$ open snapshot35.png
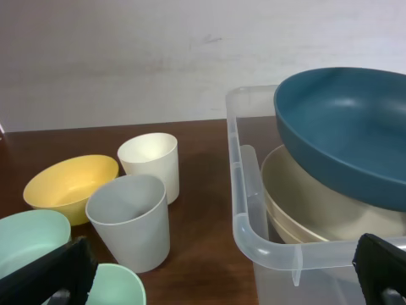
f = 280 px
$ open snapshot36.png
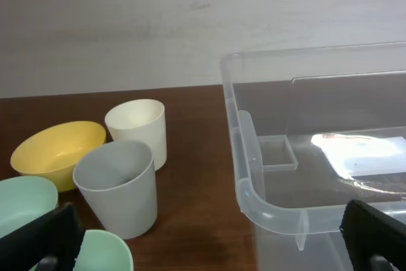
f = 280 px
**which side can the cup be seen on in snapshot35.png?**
left

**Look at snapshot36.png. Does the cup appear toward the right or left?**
left

